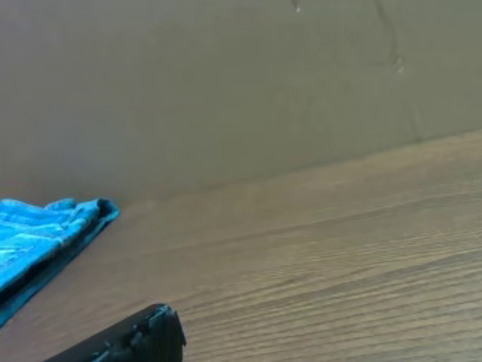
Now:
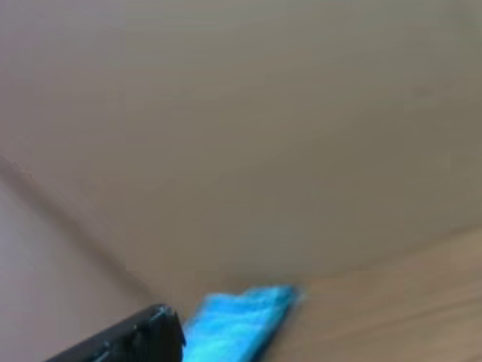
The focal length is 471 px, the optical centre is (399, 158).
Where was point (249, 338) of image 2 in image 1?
[37, 250]
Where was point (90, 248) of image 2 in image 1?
out of view
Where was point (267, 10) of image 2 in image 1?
out of view
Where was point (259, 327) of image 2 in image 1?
[55, 240]
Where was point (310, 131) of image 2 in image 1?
[156, 18]
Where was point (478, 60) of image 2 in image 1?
out of view
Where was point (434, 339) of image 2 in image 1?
[256, 260]
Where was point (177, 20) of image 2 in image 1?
out of view
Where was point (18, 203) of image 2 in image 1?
out of view
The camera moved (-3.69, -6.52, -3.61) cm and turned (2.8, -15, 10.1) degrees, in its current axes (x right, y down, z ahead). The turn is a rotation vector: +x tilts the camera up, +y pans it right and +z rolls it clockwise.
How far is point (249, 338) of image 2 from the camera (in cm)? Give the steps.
Match in image 1: (37, 250)
Lens distortion: too large to triangulate
Depth ≈ 73.0 cm
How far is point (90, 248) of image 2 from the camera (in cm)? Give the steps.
Match in image 1: out of view, so can't triangulate
Depth ≈ 98.4 cm
